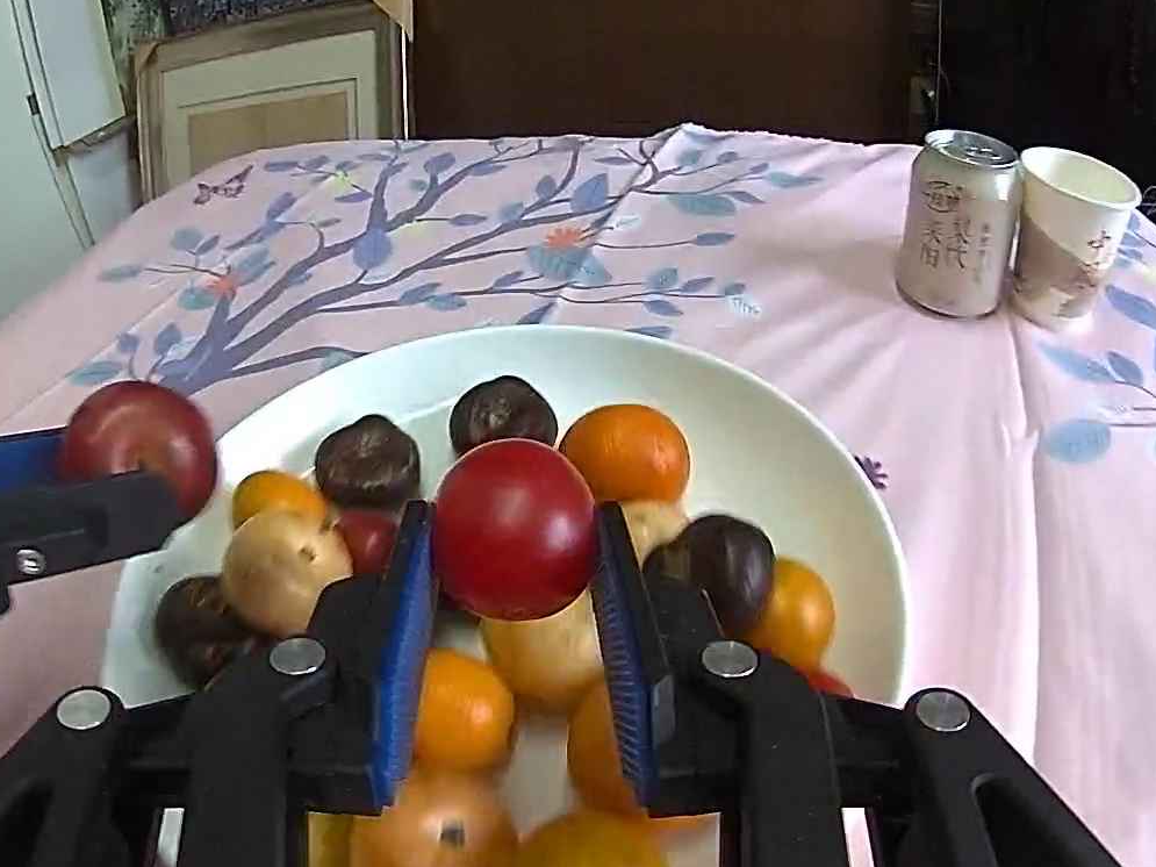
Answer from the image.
Q: If a line-scan sensor read this frame column by column starting from the right edge, which would it capture first, the paper cup or the large tomato at <514, 517>?
A: the paper cup
Q: To guide a person at the camera from the paper cup to the smaller red fruit at <366, 534>, do I say go right or left?
A: left
Q: If the goal is to get the plate at <766, 465> farther from the photo's vertical midline, should I tap its left or right side?
A: left
Q: Swinging the camera right or left: which one points it more at the plate at <766, 465>?
A: right
Q: If this image were a map with north pointing up, which of the paper cup or the smaller red fruit at <366, 534> would lie further north?
A: the paper cup
Q: Starting a slow downward pan at the top of the picture, which would a viewer see before the other: the smaller red fruit at <366, 534> or the paper cup?
A: the paper cup
